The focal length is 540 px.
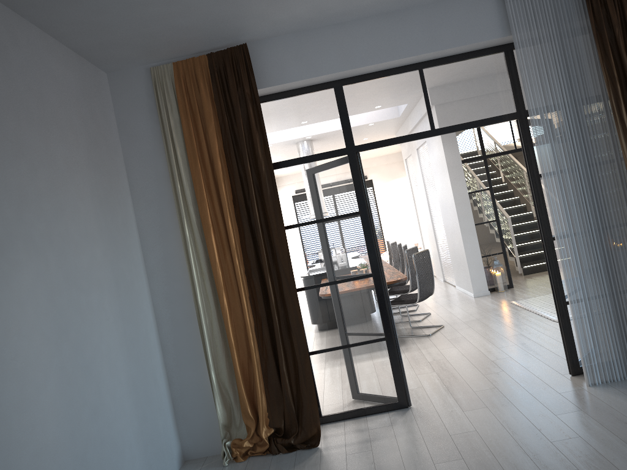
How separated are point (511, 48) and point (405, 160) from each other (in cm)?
823

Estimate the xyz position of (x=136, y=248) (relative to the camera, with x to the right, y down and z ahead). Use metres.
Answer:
(-1.34, 0.21, 4.11)

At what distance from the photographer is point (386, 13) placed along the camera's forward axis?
4.17 meters

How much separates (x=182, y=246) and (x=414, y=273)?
428 centimetres

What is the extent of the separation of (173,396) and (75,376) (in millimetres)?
1456

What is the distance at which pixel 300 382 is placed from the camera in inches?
156

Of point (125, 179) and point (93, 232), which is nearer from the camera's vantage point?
point (93, 232)

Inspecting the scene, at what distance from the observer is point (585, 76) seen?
13.4ft

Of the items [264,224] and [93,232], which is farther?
[264,224]

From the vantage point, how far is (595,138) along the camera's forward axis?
406 cm

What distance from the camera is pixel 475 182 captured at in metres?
8.68

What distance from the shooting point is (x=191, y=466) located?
13.3ft

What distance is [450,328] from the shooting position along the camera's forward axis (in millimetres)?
6737

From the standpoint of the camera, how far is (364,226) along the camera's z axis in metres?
4.38

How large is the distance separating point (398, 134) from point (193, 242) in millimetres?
1836

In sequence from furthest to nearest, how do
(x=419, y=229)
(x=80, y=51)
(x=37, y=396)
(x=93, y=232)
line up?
(x=419, y=229) → (x=80, y=51) → (x=93, y=232) → (x=37, y=396)

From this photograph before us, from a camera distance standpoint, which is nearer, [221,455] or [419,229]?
[221,455]

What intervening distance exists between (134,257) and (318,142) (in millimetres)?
1684

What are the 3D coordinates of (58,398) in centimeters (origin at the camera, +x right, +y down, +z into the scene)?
(-126, 87, 267)

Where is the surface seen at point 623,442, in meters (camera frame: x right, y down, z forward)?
(1.78, 1.28, 3.12)

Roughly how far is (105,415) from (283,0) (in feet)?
9.16

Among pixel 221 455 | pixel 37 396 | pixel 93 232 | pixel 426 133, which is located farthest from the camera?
pixel 426 133

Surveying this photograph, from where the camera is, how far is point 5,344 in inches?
92.6
